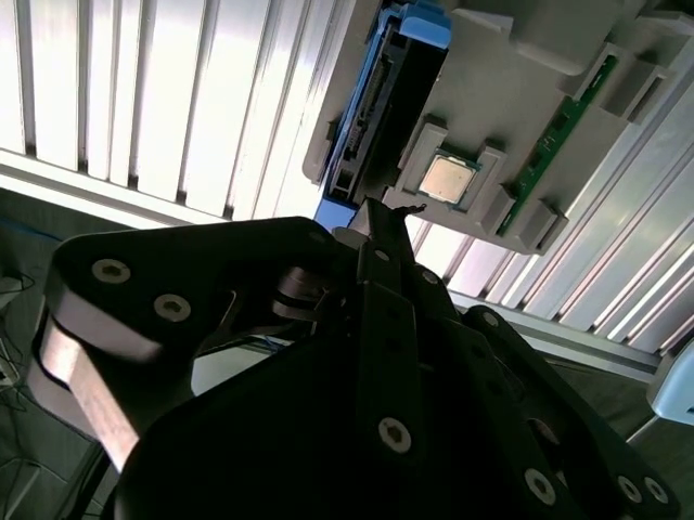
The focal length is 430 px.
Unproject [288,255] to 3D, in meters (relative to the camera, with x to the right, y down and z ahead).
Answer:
(-0.013, -0.001, 0.103)

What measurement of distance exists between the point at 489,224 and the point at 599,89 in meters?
0.112

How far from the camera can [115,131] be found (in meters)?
0.324

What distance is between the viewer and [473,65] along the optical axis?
282 mm

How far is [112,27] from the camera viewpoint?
0.933ft

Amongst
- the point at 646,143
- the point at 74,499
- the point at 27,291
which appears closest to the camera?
the point at 646,143

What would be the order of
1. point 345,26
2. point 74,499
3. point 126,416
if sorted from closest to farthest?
point 126,416
point 345,26
point 74,499

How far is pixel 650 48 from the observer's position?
0.273m

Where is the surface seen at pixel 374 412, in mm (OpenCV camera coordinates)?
(5, 24, 67)

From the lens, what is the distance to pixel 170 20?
0.921 ft

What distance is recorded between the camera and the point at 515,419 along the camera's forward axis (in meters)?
0.077

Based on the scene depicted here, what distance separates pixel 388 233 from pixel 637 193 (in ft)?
0.972

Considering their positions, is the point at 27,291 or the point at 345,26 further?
the point at 27,291

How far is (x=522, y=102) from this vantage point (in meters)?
0.293

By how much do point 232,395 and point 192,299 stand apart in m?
0.021

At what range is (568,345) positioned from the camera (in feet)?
1.392

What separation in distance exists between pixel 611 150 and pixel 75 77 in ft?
1.290

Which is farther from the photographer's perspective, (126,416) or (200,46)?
(200,46)

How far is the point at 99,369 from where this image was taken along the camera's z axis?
7.0 centimetres

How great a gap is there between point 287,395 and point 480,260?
32.8 centimetres

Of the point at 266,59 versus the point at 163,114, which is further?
the point at 163,114

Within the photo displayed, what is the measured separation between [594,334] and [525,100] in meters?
0.251

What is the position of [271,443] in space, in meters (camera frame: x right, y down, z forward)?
(-0.011, 0.027, 0.063)
